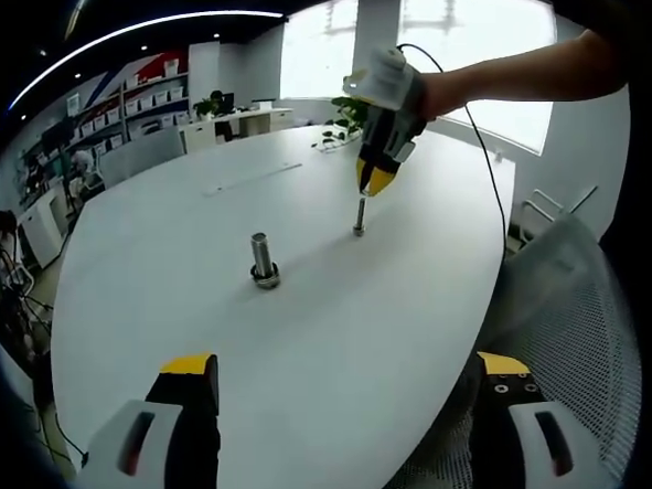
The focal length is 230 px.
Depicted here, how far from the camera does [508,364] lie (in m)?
0.074

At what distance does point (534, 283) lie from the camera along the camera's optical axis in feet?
0.733

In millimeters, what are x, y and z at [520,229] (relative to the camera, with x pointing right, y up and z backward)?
(1241, 120, -1117)

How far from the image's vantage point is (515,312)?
221mm

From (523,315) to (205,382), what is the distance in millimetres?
326

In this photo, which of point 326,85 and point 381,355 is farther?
point 326,85

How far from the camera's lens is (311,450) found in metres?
0.133

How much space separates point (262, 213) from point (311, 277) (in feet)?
0.638

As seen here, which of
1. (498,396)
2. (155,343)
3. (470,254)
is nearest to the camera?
(498,396)

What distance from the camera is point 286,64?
10.560ft

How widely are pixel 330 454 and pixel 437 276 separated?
0.265 m

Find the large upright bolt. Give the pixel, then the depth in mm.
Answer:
(262, 259), 258 mm

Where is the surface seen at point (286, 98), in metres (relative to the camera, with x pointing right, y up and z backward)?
(-0.732, 2.594, -3.538)

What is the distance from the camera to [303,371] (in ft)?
0.641

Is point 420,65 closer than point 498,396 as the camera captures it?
No

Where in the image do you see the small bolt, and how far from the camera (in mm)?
[360,221], 368 mm

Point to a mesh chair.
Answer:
(557, 297)

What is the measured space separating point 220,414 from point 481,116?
9.120ft

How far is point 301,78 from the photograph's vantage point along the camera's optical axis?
3197 millimetres

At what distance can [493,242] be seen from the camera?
15.12 inches
